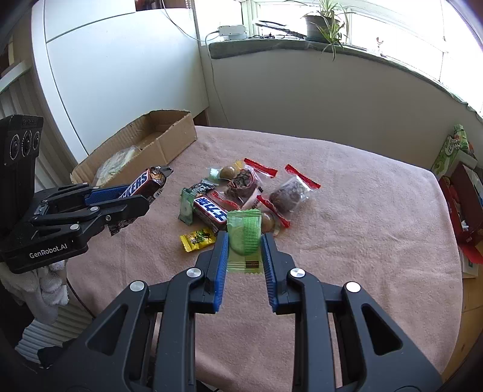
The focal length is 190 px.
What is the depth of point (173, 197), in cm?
27.6
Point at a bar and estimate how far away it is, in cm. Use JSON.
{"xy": [142, 182], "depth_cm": 14.5}
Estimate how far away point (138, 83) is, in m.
0.451
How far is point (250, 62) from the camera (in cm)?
62.0
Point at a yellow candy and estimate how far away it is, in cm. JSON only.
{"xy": [197, 238], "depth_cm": 21.1}
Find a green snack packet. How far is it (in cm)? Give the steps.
Location: (244, 238)
Edges: (244, 210), (245, 273)
Span in the image = sqrt((245 - 244)^2 + (273 - 210)^2) = 63 px
Physical span: about 4.3 cm
Depth = focal length * physical span / span in the image = 190 * 4.3 / 63 = 13.0 cm
